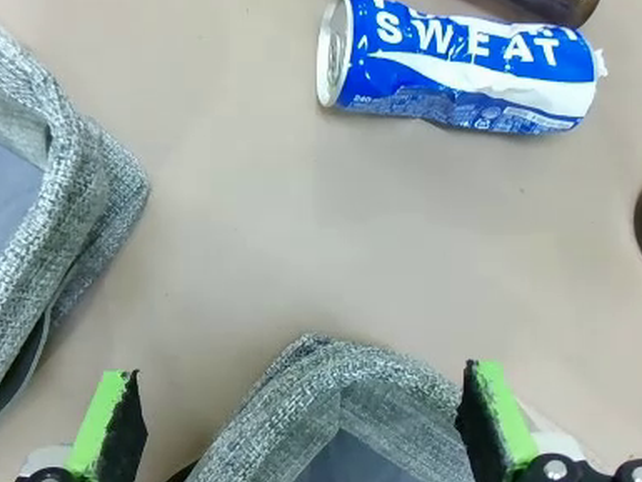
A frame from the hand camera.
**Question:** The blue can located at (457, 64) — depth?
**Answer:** ~24.6 cm

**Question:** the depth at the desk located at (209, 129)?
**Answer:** ~26.7 cm

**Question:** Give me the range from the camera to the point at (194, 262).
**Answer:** ~26.0 cm

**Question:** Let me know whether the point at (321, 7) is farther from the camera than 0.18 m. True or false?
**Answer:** True

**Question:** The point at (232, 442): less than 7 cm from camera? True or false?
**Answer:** False

